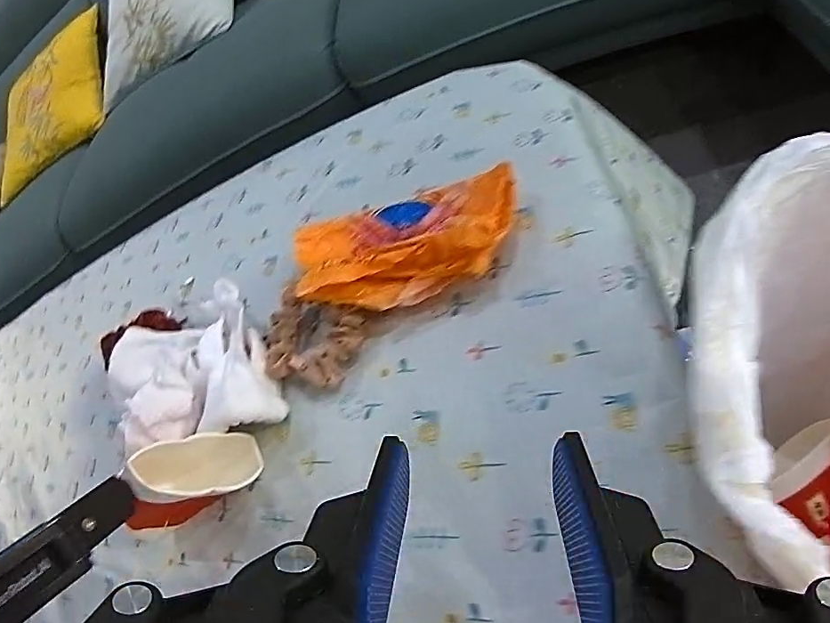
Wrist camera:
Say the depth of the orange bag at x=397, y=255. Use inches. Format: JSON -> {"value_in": 12.5}
